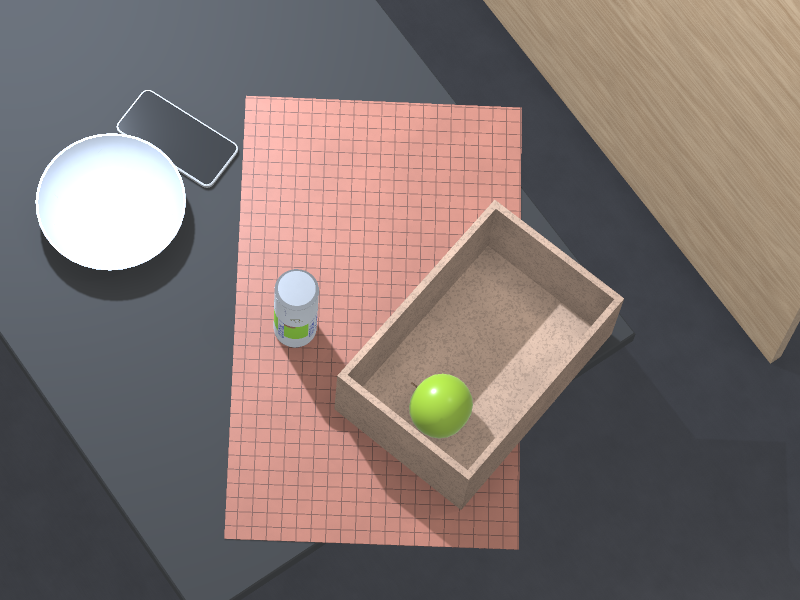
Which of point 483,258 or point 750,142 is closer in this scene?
point 483,258

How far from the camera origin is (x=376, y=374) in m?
3.277

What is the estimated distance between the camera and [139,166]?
3.353 m

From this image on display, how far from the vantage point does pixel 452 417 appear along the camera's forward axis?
3.191m

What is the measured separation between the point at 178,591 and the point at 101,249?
0.450m

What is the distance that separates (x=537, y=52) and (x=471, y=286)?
0.869 m

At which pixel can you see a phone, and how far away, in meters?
(179,137), 3.377 meters

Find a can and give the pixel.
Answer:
[295, 307]

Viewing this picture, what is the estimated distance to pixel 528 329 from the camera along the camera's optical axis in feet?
10.859

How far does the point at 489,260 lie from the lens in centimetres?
334.1

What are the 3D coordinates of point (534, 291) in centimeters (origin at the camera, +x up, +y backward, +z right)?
(1.1, -332.9, 16.8)

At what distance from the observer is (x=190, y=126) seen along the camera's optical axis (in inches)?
133.21

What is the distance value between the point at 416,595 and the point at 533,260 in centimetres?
73.1

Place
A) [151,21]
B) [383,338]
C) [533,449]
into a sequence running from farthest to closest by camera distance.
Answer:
[533,449] > [151,21] > [383,338]

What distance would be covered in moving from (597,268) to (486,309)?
737 mm

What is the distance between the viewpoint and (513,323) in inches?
130.38

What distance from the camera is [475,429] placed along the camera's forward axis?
3258 mm

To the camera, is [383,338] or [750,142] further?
[750,142]

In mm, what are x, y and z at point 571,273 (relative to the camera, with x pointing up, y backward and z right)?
(32, -3234, 208)
